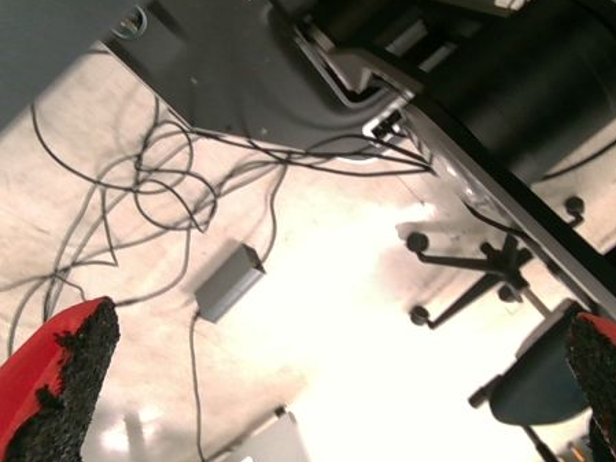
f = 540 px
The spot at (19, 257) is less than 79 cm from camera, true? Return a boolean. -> False
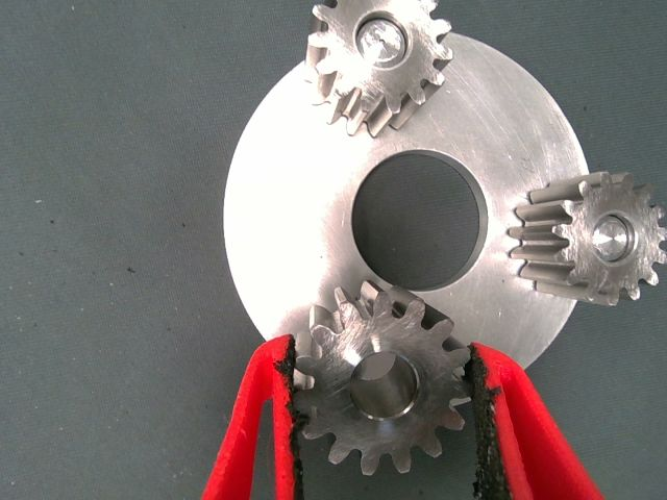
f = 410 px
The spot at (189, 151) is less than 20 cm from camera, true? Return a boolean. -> True
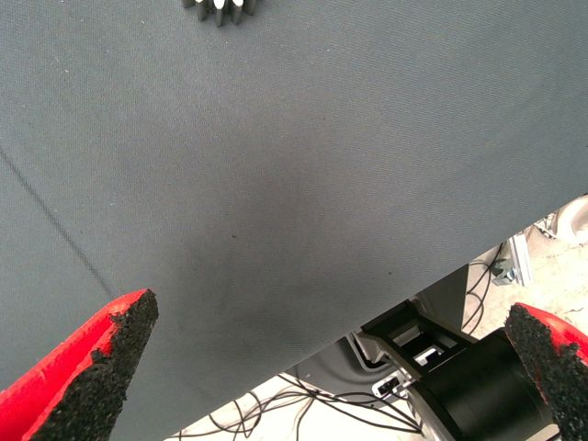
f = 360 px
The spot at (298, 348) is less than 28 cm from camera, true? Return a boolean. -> True
